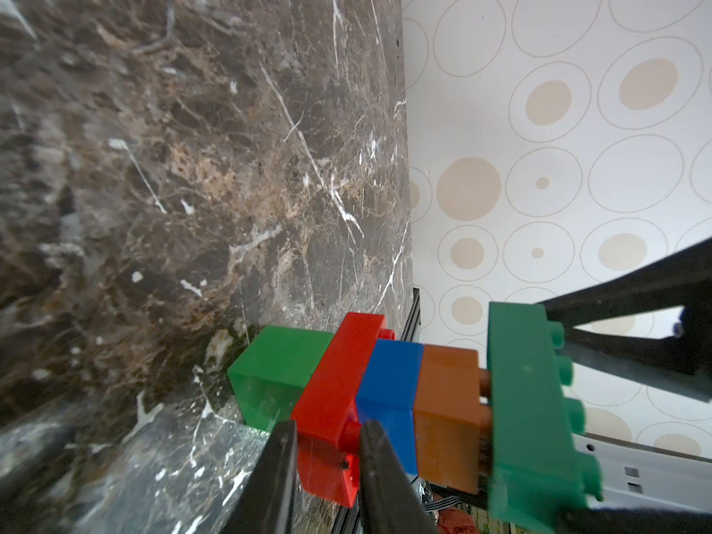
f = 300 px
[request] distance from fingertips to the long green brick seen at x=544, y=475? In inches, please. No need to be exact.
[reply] 2 inches
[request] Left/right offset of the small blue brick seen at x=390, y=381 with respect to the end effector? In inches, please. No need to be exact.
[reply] 1 inch to the right
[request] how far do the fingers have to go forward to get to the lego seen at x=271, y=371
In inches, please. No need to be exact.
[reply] 1 inch
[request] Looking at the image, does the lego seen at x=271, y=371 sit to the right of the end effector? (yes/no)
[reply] no
